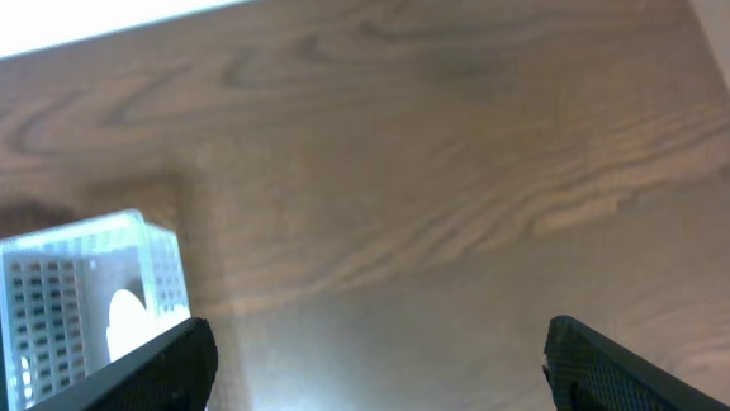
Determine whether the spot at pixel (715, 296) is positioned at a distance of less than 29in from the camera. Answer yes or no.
Yes.
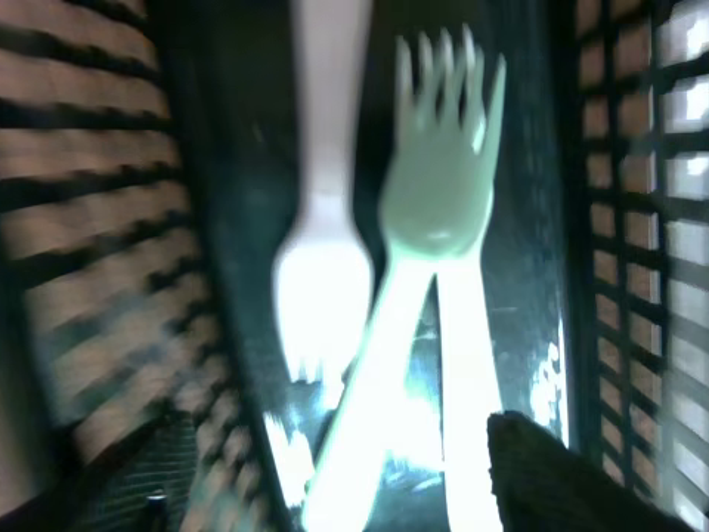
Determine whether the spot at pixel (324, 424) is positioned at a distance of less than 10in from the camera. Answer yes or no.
Yes.
